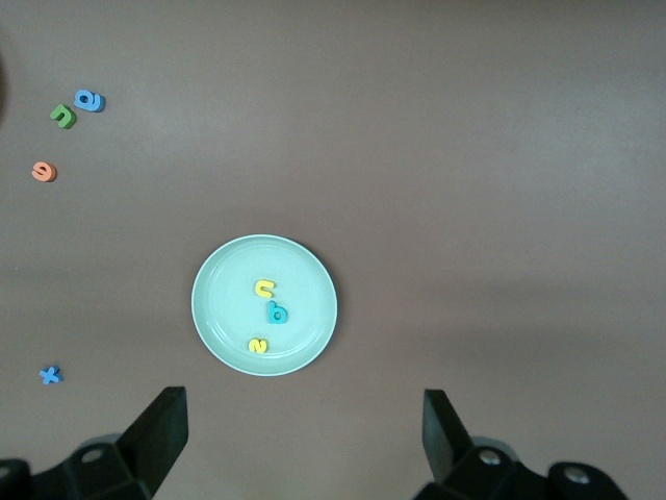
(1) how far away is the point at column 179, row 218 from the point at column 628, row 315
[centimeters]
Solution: ~64.1 cm
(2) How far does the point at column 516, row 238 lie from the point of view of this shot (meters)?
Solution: ~0.548 m
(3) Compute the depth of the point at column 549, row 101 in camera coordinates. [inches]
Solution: ~20.4 in
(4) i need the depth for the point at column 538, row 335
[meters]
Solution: ~0.568 m
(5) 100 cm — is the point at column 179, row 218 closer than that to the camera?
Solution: yes
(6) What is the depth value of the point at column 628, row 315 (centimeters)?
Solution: ~56.0 cm
